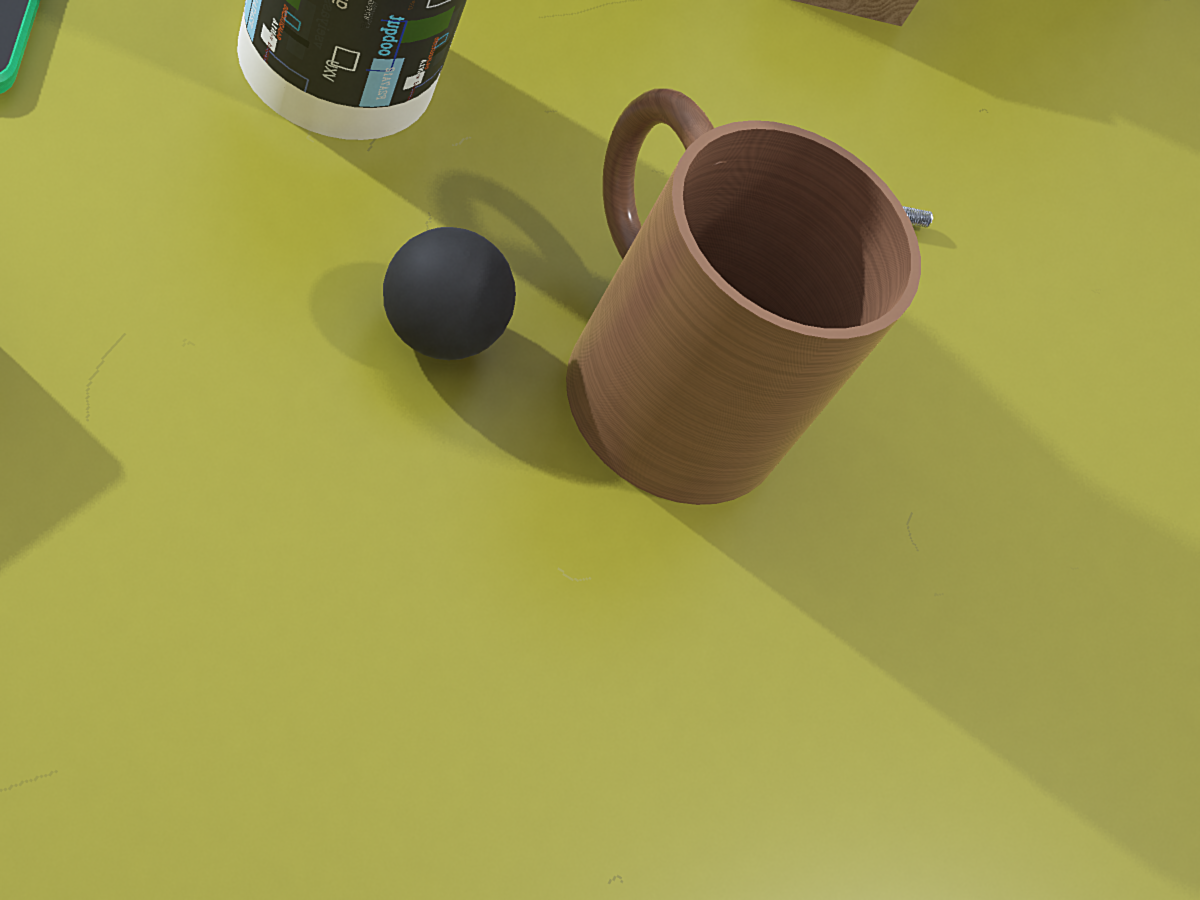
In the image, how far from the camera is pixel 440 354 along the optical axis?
0.46 metres

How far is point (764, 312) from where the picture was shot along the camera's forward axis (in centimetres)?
40.8

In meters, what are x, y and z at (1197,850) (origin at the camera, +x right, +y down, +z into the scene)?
(0.177, 0.118, 0.478)

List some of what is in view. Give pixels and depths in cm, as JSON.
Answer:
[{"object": "mug", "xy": [701, 348], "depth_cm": 42.5}]

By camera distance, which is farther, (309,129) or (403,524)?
(309,129)

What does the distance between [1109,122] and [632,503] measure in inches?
11.74

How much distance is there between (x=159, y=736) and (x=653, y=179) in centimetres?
25.5

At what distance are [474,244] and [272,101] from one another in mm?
97

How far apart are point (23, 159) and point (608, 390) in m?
0.18

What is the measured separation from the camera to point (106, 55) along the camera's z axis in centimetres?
49.5

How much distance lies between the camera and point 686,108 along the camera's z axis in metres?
0.45

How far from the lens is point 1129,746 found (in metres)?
0.49

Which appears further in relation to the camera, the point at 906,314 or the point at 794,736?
the point at 906,314

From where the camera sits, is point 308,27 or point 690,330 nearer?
point 690,330

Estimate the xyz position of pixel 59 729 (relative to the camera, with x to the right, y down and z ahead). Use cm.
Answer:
(-12.9, 6.7, 38.5)

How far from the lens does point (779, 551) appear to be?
48.3 centimetres

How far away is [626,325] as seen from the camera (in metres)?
0.45

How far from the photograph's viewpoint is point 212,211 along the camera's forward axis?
47.8 cm
